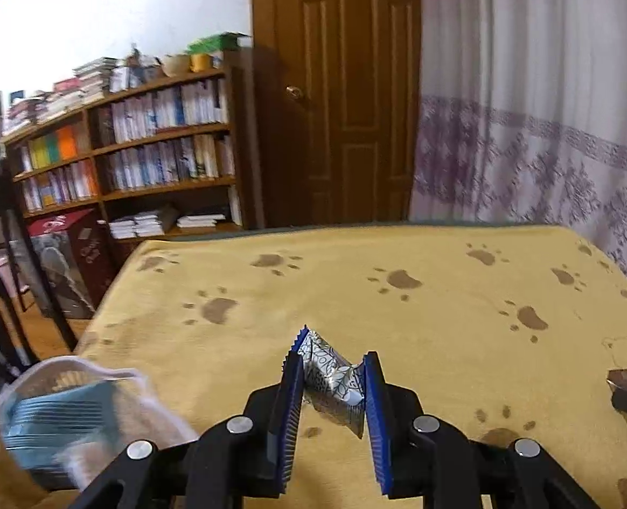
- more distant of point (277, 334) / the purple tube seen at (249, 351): no purple tube in this image
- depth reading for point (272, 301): 36.4 cm
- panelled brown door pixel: (349, 77)
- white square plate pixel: white square plate not visible
